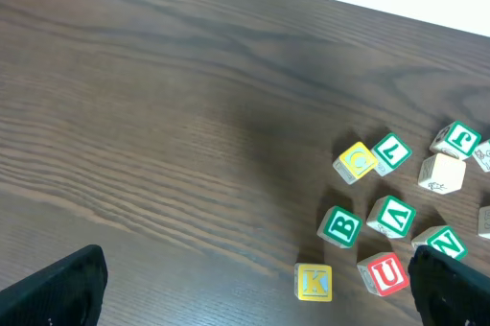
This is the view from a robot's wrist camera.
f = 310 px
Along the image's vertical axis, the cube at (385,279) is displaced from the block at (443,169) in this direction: down.
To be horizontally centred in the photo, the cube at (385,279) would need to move left.
